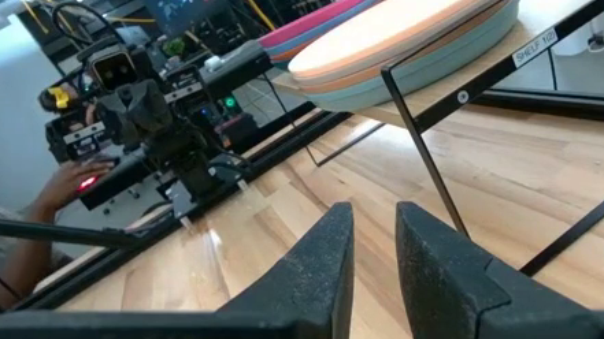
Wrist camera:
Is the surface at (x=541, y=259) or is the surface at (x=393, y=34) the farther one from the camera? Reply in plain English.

For the surface at (x=541, y=259) versus the surface at (x=393, y=34), the deeper object is the surface at (x=541, y=259).

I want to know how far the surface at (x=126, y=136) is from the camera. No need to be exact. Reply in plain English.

The distance from the camera to the surface at (x=126, y=136) is 55 cm.

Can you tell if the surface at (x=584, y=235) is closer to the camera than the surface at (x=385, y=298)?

yes

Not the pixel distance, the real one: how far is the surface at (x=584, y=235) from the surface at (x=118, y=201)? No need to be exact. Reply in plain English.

The 3D distance between the surface at (x=584, y=235) and the surface at (x=118, y=201) comes to 115 cm.

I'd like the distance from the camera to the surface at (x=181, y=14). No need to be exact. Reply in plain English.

The estimated depth of the surface at (x=181, y=14) from the camera is 133 cm.

